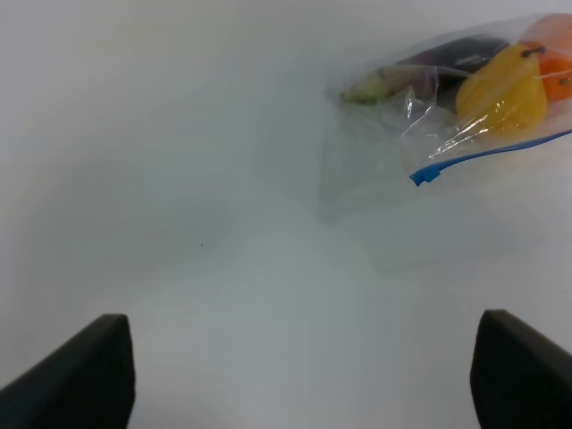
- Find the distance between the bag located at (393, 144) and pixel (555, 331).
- around 18.3 cm
